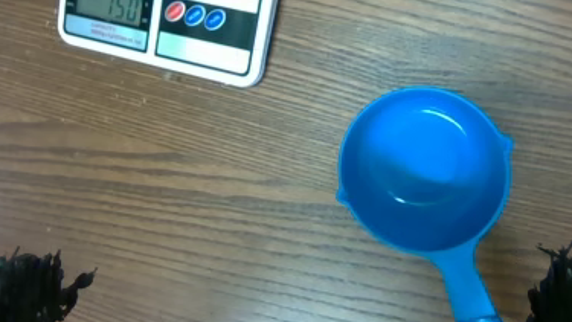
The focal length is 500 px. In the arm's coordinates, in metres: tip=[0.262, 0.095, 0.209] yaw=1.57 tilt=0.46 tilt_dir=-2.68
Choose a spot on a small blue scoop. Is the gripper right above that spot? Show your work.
Small blue scoop: at (424, 159)
Going straight down, the gripper lands at: (377, 156)
Offset right in the picture ≈ 0.026 m
Offset up in the picture ≈ -0.002 m
Picture right, in the arm's axes = (cos(yaw), sin(yaw)) = (cos(1.57), sin(1.57)) = (0.001, 1.000)
Picture up, in the arm's axes = (-sin(yaw), cos(yaw)) = (-1.000, 0.001)
Move = offset right × picture right + offset up × picture up = 0.026 × (0.001, 1.000) + (-0.002) × (-1.000, 0.001) = (0.002, 0.026) m
Target = tip + move = (0.262, 0.095) + (0.002, 0.026) = (0.264, 0.121) m
Length of the move = √(0.002² + 0.026²) = 0.026 m
Lined up (within 0.02 m)? 0.026 ≥ 0.02, so no
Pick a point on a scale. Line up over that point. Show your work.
Scale: at (171, 6)
Going straight down, the gripper lands at: (377, 156)
Offset right in the picture ≈ -0.135 m
Offset up in the picture ≈ 0.091 m
Picture right, in the arm's axes = (cos(yaw), sin(yaw)) = (cos(1.57), sin(1.57)) = (0.001, 1.000)
Picture up, in the arm's axes = (-sin(yaw), cos(yaw)) = (-1.000, 0.001)
Move = offset right × picture right + offset up × picture up = -0.135 × (0.001, 1.000) + 0.091 × (-1.000, 0.001) = (-0.091, -0.135) m
Target = tip + move = (0.262, 0.095) + (-0.091, -0.135) = (0.171, -0.040) m
Length of the move = √((-0.091)² + (-0.135)²) = 0.163 m
Already lined up (within 0.02 m)? 0.163 ≥ 0.02, so no
